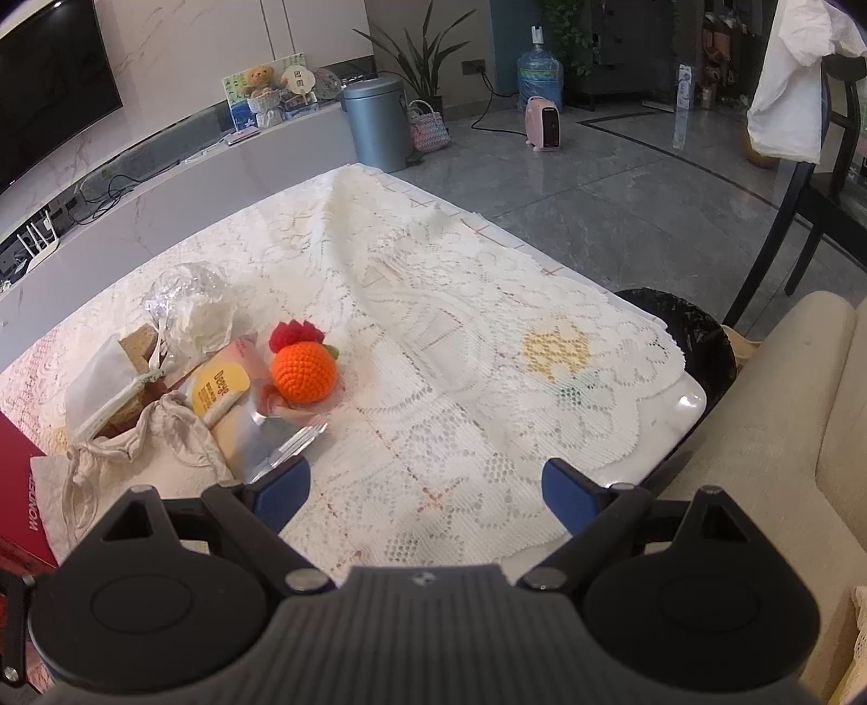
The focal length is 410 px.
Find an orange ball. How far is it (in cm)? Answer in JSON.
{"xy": [302, 368], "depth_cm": 23.5}
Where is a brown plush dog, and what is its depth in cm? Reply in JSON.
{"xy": [260, 77], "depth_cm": 128.0}
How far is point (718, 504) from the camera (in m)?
0.067
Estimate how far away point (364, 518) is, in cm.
20.2
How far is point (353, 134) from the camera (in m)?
1.460
